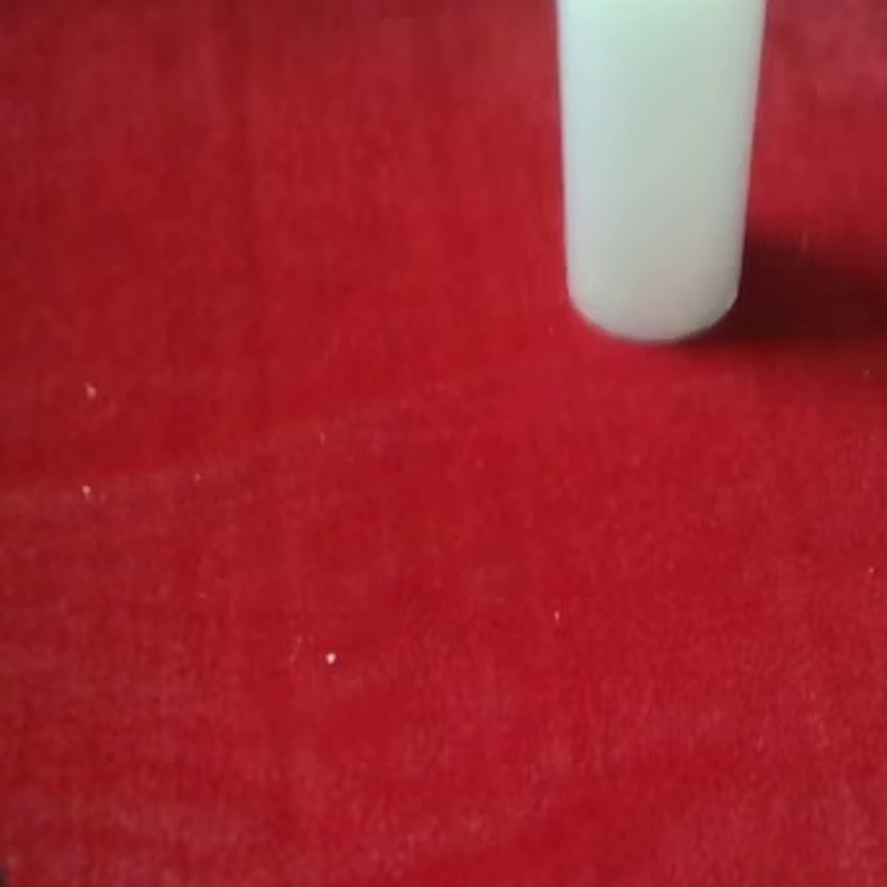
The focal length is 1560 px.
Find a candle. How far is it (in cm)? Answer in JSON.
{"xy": [658, 11], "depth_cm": 33.8}
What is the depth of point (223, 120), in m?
0.483
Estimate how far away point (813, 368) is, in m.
0.433
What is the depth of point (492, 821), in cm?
37.4
